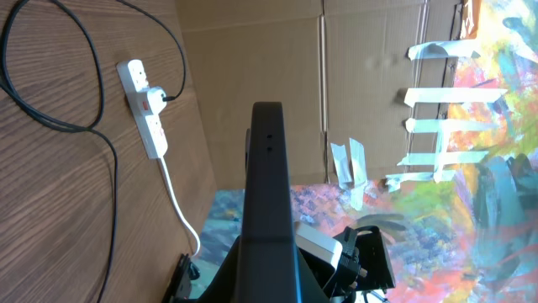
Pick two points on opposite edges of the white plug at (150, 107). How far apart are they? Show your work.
True span ≈ 20.2 cm
Edges: (133, 59), (166, 151)
Span in the image = √((166 - 133)² + (151 - 59)²) = 98 px
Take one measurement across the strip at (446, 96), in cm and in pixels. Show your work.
True span ≈ 32.9 cm
Edges: (405, 97), (501, 95)
Span in the image = √((501 - 405)² + (97 - 95)²) = 96 px
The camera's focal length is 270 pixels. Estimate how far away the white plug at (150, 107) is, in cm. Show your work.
Depth = focal length · true span / span in the image = 270 · 20.2 / 98 = 55.7 cm
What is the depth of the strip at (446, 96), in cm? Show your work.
Depth = focal length · true span / span in the image = 270 · 32.9 / 96 = 92.5 cm
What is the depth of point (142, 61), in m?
0.608
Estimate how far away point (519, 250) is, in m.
1.214
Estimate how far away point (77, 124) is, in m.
0.406
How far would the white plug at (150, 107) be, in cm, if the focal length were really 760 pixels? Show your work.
Depth = focal length · true span / span in the image = 760 · 20.2 / 98 = 156.7 cm
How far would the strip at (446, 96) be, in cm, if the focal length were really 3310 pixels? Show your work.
Depth = focal length · true span / span in the image = 3310 · 32.9 / 96 = 1134.4 cm
